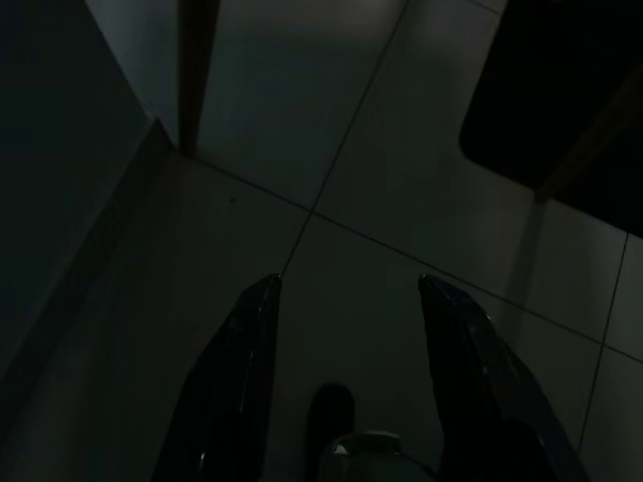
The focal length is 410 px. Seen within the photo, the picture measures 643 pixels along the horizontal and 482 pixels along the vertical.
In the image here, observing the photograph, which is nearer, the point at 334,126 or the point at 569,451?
the point at 569,451

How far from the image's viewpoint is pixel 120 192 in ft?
2.03

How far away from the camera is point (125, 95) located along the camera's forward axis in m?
0.54

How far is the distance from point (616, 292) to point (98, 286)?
0.94 meters

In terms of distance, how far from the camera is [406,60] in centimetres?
84.3

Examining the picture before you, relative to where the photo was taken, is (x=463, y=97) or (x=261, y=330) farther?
(x=463, y=97)

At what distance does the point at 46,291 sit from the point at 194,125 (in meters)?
0.32

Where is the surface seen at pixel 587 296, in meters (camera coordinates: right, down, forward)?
(0.504, 0.110, 0.785)

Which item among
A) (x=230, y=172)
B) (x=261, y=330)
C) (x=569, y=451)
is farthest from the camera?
(x=230, y=172)

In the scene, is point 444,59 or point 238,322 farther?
point 444,59

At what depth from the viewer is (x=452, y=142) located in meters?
0.81

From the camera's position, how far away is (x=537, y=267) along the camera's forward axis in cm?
78.3

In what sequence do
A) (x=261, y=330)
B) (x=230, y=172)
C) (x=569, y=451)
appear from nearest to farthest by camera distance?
(x=569, y=451) < (x=261, y=330) < (x=230, y=172)

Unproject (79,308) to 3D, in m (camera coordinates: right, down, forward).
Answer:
(-0.383, 0.108, 0.634)

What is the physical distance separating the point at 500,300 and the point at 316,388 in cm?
37.5

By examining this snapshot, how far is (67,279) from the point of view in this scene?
573mm

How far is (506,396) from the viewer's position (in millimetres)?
69

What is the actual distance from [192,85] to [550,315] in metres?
0.73

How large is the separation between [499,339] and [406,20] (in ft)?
3.06

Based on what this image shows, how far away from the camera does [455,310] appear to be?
0.09 meters

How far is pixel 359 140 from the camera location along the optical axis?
782 mm

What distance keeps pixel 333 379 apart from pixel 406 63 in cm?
63.4

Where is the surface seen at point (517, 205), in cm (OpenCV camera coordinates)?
(38.0, -6.8, 80.8)
